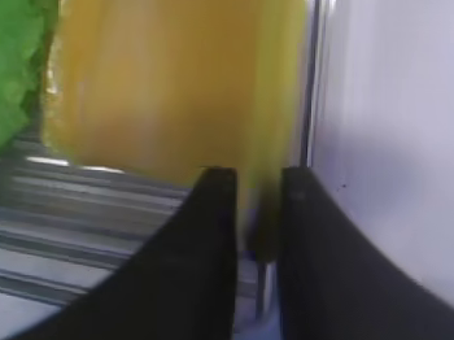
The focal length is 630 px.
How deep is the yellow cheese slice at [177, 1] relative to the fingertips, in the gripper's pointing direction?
5.2 cm
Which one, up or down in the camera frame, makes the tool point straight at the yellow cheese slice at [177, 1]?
up
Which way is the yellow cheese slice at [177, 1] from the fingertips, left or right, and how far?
2.0 cm to the left
